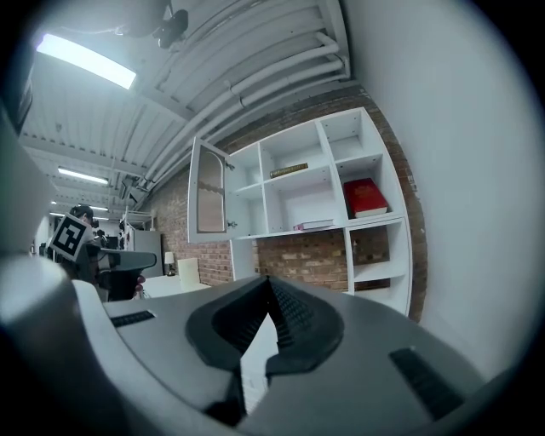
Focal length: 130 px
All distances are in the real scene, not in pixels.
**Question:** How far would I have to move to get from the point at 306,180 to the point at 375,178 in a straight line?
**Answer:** 434 millimeters

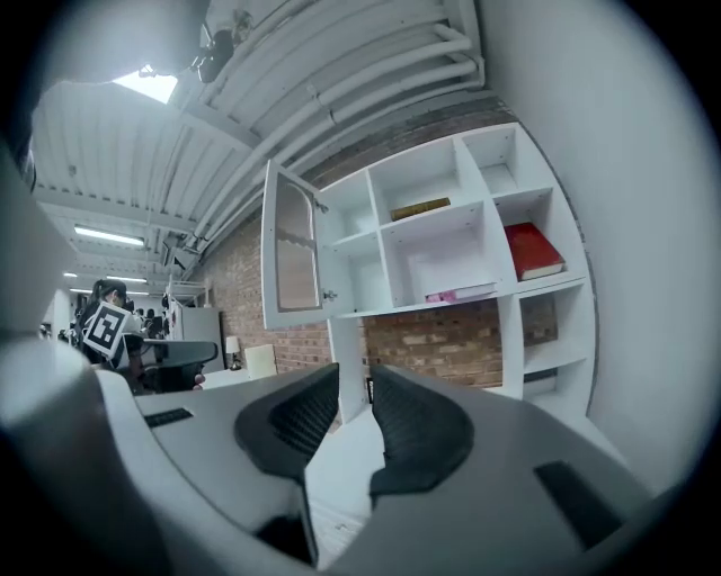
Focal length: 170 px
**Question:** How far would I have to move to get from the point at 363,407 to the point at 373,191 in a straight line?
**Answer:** 1070 millimeters

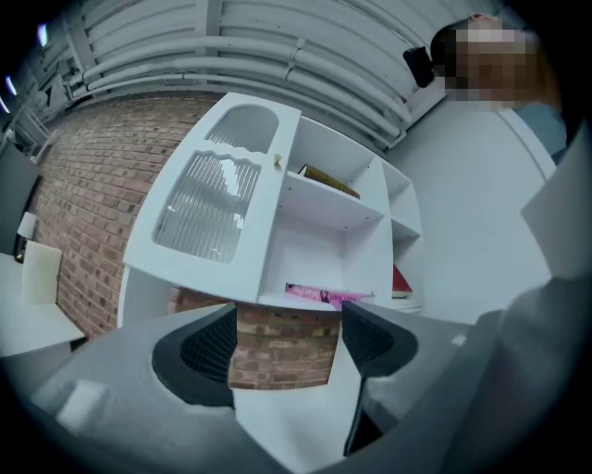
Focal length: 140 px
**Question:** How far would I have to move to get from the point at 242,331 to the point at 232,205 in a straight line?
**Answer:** 507 millimeters

